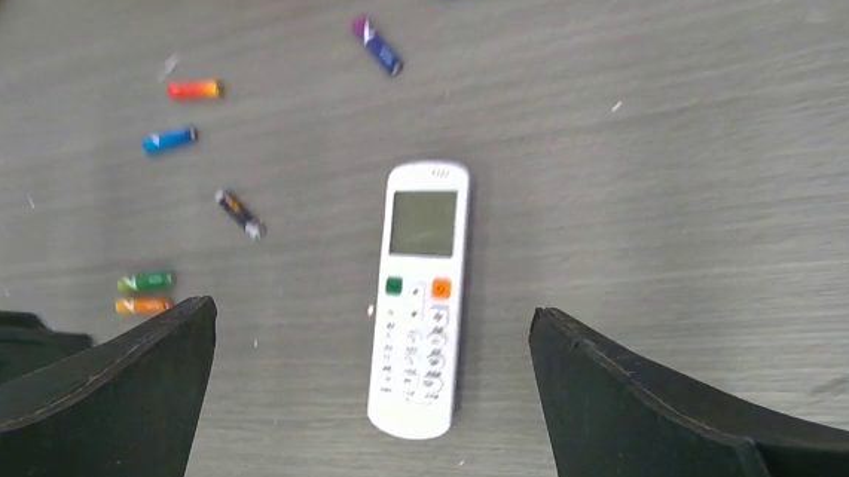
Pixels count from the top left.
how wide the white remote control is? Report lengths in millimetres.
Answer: 45 millimetres
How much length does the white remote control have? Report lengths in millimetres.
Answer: 146 millimetres
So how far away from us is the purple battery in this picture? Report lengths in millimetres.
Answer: 351 millimetres
